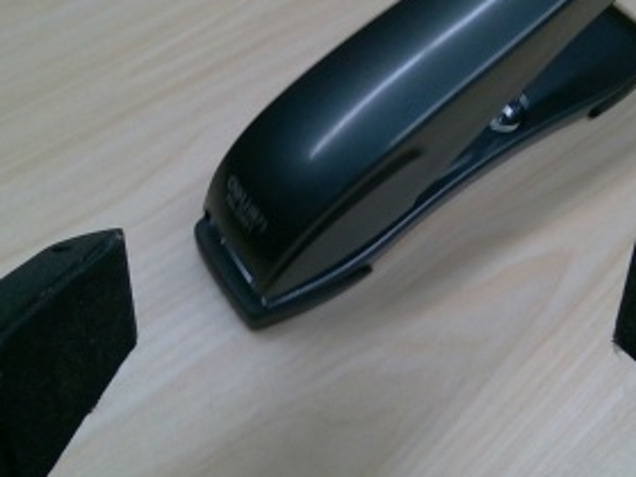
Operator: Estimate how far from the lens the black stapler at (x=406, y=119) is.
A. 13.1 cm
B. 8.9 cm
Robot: A.
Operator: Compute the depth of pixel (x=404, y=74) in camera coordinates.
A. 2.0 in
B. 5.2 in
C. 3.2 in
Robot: B.
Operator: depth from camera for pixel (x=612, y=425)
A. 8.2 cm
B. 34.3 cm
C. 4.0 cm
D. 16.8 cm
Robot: D.
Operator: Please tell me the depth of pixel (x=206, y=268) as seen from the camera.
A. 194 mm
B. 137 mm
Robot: A.
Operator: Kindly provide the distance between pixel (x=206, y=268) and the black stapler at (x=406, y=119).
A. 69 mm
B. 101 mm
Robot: B.
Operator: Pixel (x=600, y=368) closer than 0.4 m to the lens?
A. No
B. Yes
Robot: B.
